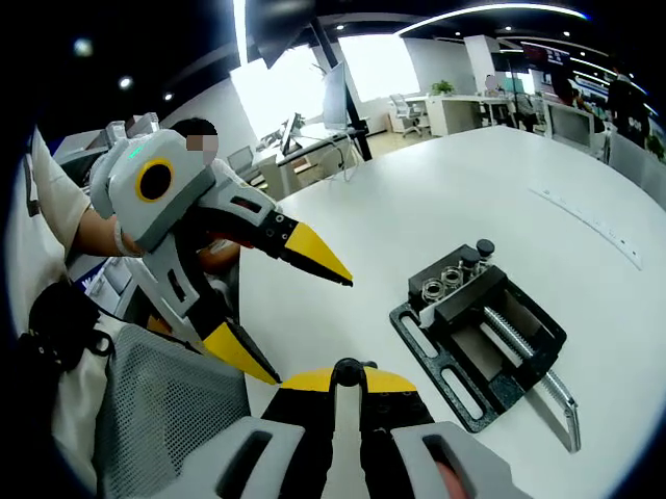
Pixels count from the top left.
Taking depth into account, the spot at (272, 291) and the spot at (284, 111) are 4012 mm apart.
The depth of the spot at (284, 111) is 3115 mm.
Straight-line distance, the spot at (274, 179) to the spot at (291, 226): 2261 mm.
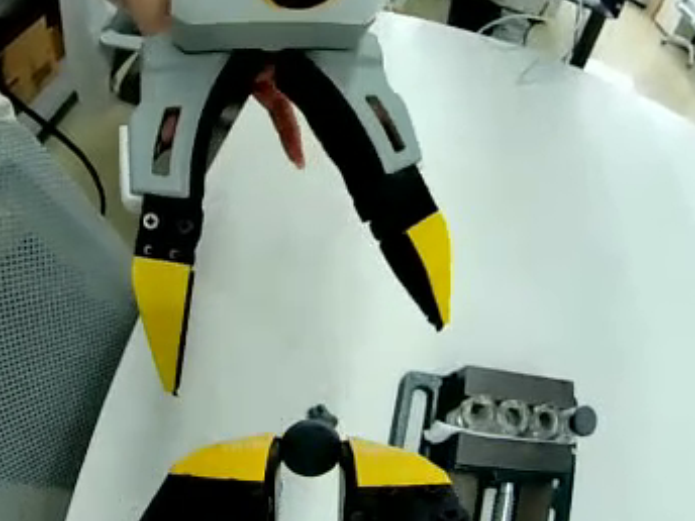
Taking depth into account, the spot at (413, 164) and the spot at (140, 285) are 117 mm apart.
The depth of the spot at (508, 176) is 393 mm.
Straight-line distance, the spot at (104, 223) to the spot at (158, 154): 167 mm.
